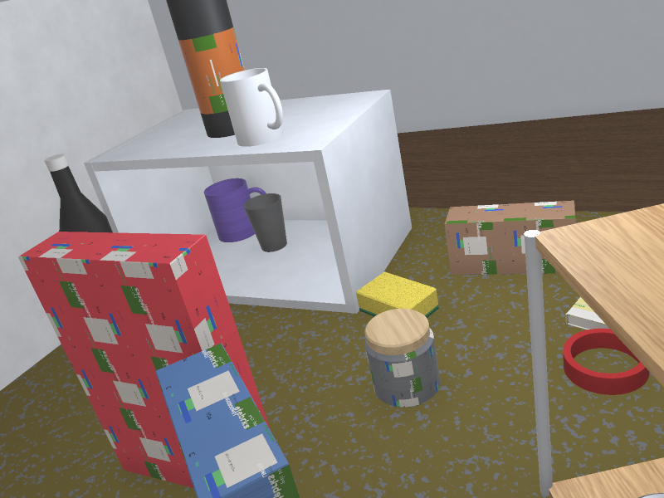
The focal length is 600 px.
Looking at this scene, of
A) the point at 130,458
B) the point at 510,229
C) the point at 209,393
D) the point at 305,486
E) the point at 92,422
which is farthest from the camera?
the point at 510,229

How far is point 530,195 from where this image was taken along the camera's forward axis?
9.153 ft

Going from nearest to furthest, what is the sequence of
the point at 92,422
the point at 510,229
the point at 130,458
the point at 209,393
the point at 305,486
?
1. the point at 209,393
2. the point at 305,486
3. the point at 130,458
4. the point at 92,422
5. the point at 510,229

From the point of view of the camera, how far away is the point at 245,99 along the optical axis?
862 mm

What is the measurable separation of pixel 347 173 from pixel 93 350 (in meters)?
0.432

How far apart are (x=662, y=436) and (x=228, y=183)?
35.42 inches

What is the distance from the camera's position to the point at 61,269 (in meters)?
0.576

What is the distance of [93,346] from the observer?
620 millimetres

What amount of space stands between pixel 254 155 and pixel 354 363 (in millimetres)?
324

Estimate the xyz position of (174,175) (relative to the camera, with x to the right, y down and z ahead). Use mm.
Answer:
(-308, -144, 1185)

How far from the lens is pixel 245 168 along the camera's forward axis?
124.0 centimetres

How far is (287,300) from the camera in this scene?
3.198 feet

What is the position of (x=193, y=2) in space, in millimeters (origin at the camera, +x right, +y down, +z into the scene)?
(-201, -360, 880)

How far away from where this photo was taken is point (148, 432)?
66.0cm

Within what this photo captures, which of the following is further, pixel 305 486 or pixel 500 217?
pixel 500 217

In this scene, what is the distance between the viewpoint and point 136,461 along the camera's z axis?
704mm

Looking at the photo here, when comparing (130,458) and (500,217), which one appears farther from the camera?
(500,217)

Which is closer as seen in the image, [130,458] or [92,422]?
[130,458]

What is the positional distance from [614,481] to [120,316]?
0.493 meters

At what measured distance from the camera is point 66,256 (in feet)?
1.867

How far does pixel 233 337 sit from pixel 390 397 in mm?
228

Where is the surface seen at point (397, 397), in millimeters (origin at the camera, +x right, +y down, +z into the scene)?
(78, 175, 715)

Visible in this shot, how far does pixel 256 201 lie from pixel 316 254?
0.163m
